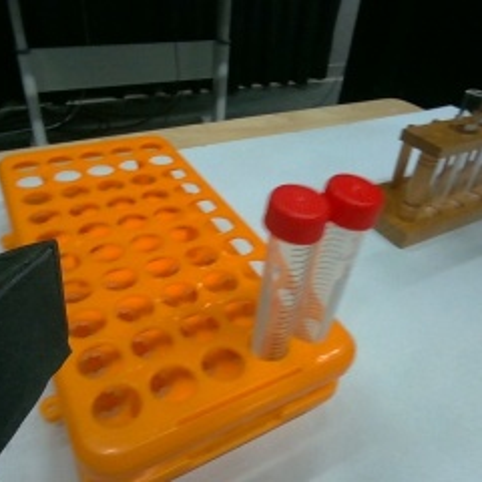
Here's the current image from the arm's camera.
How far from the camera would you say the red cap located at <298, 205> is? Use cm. The red cap located at <298, 205> has a depth from the camera of 14.1 cm.
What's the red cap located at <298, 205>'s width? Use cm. The true width of the red cap located at <298, 205> is 1.9 cm.
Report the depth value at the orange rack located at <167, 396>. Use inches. From where the picture was taken, the orange rack located at <167, 396> is about 6.8 in away.
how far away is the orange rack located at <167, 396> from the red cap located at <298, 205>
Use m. Taking depth into account, the red cap located at <298, 205> and the orange rack located at <167, 396> are 0.093 m apart.
